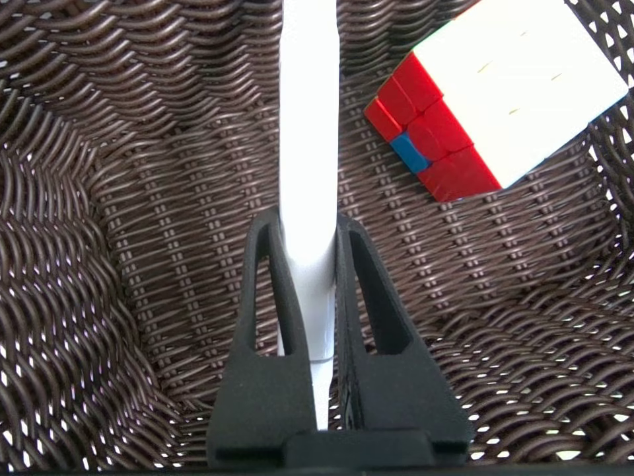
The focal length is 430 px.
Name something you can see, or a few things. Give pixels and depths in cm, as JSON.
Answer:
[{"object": "white marker", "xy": [308, 132], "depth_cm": 11.1}]

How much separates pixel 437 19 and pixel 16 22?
6.30 inches

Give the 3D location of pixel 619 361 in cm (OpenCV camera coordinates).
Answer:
(10.7, 4.4, 16.1)

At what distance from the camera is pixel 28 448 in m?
0.116

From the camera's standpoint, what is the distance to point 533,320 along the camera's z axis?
0.642ft

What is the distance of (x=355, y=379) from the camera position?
0.079 m

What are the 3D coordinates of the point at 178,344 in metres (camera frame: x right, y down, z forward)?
(-0.064, 0.049, 0.190)

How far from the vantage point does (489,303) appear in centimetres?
21.1

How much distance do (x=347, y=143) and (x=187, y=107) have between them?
76 millimetres

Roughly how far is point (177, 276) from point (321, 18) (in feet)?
0.419

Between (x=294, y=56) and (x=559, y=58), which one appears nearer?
(x=294, y=56)

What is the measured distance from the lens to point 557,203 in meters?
0.219

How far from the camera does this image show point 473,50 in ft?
0.488

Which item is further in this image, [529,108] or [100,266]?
[100,266]

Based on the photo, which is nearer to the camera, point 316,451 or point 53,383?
point 316,451

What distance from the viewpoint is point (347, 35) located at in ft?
0.586

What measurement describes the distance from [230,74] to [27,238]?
0.101m

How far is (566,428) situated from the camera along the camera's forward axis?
0.457ft
